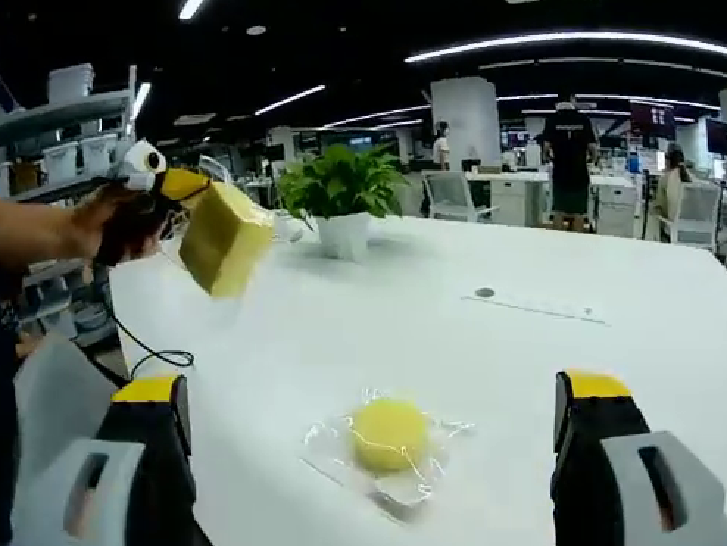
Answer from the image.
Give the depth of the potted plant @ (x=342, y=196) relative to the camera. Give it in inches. Roughly 31.7 in from the viewpoint.
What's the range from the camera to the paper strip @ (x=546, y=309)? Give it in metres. 0.488 m from the camera.
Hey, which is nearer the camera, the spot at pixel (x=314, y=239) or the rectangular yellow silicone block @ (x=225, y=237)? The closer one is the rectangular yellow silicone block @ (x=225, y=237).
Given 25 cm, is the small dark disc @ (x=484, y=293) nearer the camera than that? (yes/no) No
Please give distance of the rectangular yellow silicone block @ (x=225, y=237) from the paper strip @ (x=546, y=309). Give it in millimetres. About 519 mm apart.
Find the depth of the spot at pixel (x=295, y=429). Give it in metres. Maybe 0.320 m.
